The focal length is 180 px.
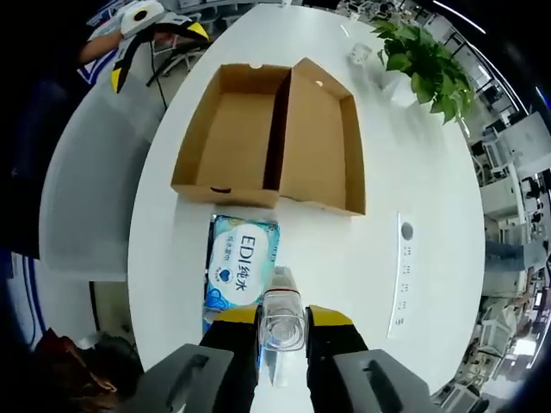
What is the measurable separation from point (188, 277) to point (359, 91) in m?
0.633

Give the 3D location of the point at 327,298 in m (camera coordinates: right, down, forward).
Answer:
(0.078, 0.141, 0.304)

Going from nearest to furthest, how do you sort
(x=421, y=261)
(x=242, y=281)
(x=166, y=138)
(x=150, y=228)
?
(x=242, y=281) → (x=150, y=228) → (x=166, y=138) → (x=421, y=261)

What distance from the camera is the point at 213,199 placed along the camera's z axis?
26.8 cm

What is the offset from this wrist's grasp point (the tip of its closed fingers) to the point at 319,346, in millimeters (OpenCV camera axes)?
(4, -1, -63)

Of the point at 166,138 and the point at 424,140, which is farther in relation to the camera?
the point at 424,140

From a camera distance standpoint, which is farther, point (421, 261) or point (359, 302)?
point (421, 261)

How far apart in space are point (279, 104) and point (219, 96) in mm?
139

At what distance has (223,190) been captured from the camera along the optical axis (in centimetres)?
22.8

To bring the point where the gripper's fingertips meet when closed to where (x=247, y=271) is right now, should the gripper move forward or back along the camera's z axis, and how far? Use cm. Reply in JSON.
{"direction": "forward", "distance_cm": 10.2}

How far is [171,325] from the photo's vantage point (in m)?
0.256

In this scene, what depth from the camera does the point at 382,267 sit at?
1.073 ft

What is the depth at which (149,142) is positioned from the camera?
31.5cm

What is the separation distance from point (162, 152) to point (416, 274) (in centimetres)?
63.6

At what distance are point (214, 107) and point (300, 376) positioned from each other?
0.590 meters

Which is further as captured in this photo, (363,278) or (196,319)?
(363,278)

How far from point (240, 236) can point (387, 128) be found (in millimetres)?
461

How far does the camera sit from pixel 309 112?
0.930ft

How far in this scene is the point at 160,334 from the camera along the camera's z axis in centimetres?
24.8

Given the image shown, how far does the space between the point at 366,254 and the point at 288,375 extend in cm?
29.4

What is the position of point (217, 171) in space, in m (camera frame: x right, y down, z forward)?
(-0.123, -0.092, 0.310)

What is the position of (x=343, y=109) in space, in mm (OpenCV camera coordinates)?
(139, -262, 351)

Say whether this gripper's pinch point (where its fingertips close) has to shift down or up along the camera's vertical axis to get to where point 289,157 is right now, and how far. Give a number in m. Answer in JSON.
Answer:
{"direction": "up", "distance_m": 0.145}

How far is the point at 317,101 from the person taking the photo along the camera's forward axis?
0.992ft

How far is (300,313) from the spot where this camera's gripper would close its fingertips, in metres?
0.031

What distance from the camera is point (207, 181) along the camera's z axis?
305mm

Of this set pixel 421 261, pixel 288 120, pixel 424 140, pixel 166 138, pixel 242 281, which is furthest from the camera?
pixel 424 140
